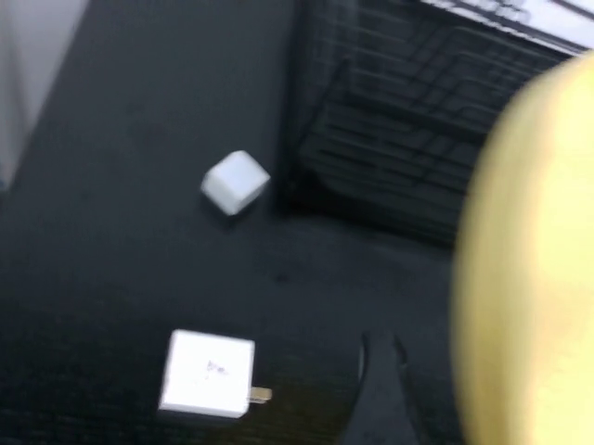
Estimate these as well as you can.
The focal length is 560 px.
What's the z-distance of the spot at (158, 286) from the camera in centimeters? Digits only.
41.1
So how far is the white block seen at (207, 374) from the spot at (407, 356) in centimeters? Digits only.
16.9
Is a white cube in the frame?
Yes.
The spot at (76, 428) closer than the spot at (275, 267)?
Yes.
